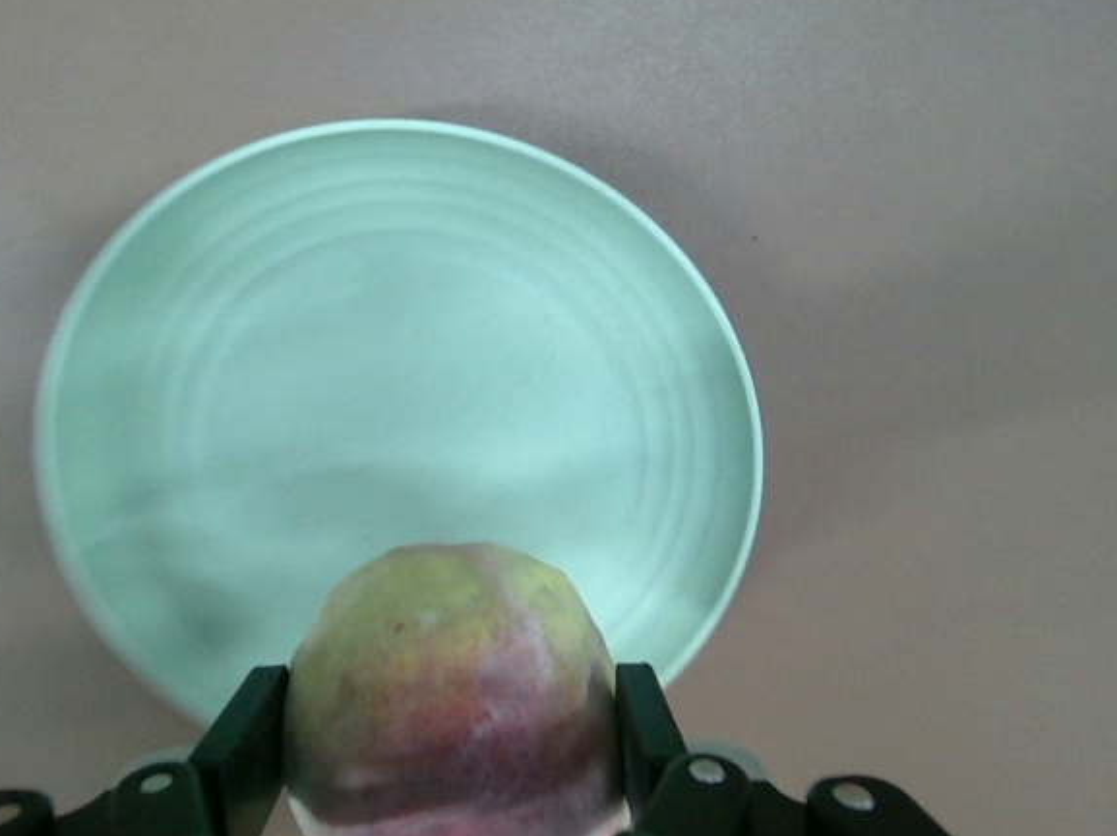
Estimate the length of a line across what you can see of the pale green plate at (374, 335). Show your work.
Real span ≈ 22.7 cm
Opposite edges: (36, 441), (750, 381)
Span in pixels = √((750 - 36)² + (441 - 381)²) = 717 px
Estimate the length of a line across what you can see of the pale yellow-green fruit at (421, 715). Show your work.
Real span ≈ 6.3 cm
Opposite edges: (287, 715), (612, 715)
Span in pixels = 612 - 287 = 325 px
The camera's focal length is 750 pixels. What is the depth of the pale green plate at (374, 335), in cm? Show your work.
Depth = focal length × real span / span in pixels = 750 × 22.7 / 717 = 23.7 cm
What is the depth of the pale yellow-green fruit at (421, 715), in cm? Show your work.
Depth = focal length × real span / span in pixels = 750 × 6.3 / 325 = 14.5 cm
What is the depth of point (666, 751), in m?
0.120
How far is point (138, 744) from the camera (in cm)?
30.2
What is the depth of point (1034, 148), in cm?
23.0
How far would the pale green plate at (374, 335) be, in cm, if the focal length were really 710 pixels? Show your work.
Depth = focal length × real span / span in pixels = 710 × 22.7 / 717 = 22.5 cm
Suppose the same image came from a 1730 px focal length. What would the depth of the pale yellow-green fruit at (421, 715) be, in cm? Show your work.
Depth = focal length × real span / span in pixels = 1730 × 6.3 / 325 = 33.5 cm
